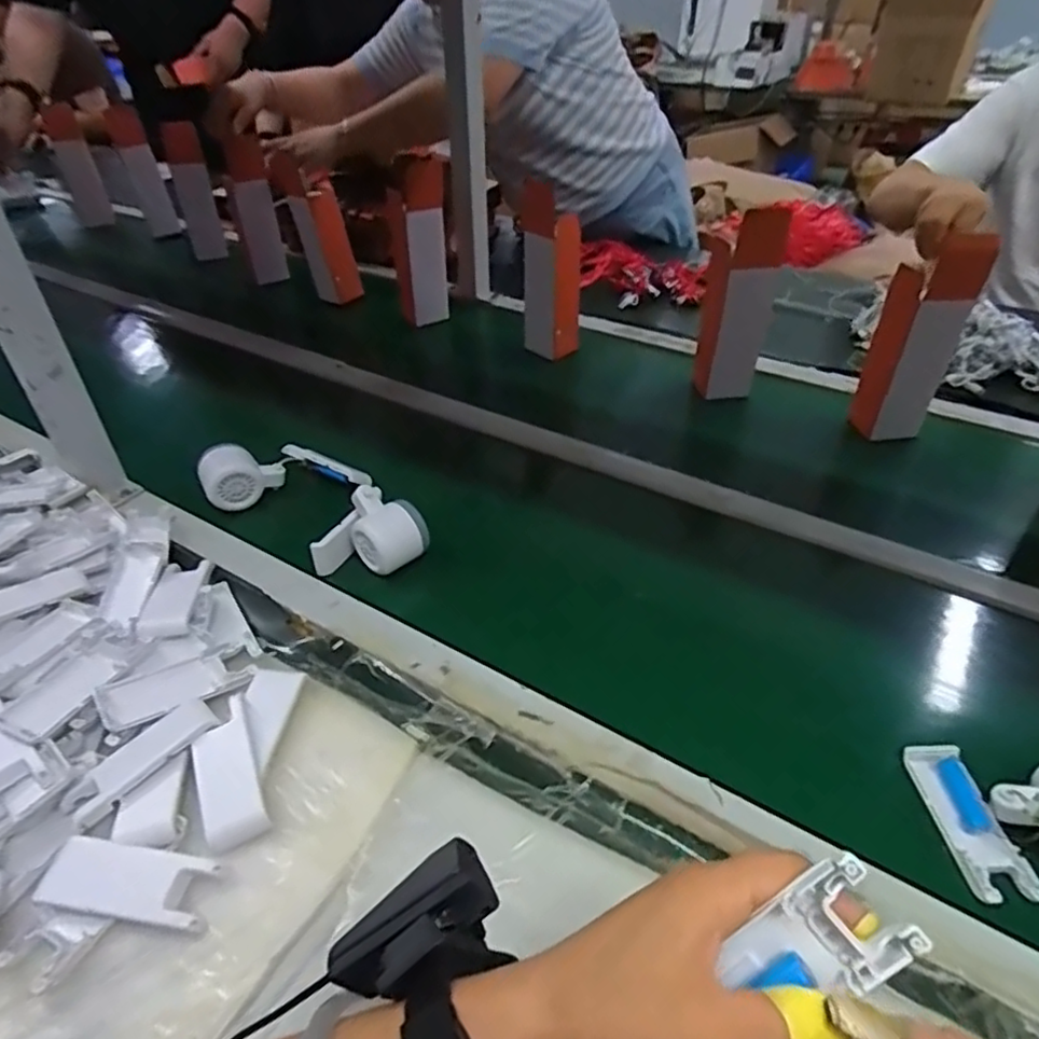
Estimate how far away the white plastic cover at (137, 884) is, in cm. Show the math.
Endpoints: (32, 893), (202, 924)
Physical size ~ 10.3 cm
Size in pixels = sqrt((202 - 32)**2 + (924 - 893)**2) = 173 px
Focal length ~ 670 px
Depth = focal length * physical size / size in pixels = 670 * 10.3 / 173 = 39.9 cm
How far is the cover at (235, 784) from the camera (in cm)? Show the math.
Endpoints: (230, 697), (261, 834)
Physical size ~ 9.6 cm
Size in pixels = sqrt((261 - 230)**2 + (834 - 697)**2) = 140 px
Depth = focal length * physical size / size in pixels = 670 * 9.6 / 140 = 45.9 cm
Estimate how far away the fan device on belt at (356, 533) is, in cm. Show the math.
Endpoints: (219, 444), (403, 567)
Physical size ~ 22.6 cm
Size in pixels = sqrt((403 - 219)**2 + (567 - 444)**2) = 221 px
Depth = focal length * physical size / size in pixels = 670 * 22.6 / 221 = 68.5 cm
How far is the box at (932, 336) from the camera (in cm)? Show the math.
Endpoints: (960, 232), (867, 440)
Physical size ~ 26.3 cm
Size in pixels = sqrt((960 - 867)**2 + (440 - 232)**2) = 228 px
Depth = focal length * physical size / size in pixels = 670 * 26.3 / 228 = 77.3 cm
